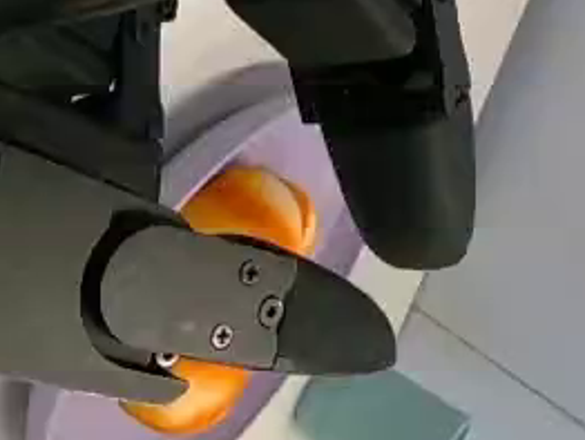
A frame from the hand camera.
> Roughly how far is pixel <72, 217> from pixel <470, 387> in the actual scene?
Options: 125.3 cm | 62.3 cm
62.3 cm
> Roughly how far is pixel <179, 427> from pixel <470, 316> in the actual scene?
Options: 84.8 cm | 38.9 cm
38.9 cm
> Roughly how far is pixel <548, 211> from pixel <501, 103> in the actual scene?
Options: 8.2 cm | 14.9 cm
8.2 cm
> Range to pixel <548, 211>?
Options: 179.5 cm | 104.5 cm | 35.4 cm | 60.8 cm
60.8 cm
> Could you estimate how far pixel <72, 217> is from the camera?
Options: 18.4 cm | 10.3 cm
10.3 cm
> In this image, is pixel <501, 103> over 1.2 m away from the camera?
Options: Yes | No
No
